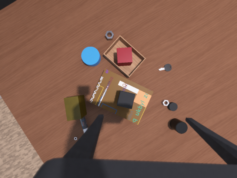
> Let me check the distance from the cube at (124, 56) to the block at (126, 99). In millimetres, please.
approx 131 mm
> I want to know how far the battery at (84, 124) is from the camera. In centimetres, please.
About 33.9 cm from the camera.
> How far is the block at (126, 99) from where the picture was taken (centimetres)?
The depth is 28.8 cm.
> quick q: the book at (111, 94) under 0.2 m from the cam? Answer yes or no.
no
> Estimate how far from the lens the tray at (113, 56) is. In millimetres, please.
Around 354 mm.
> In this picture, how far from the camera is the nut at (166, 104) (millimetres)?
The depth is 355 mm.
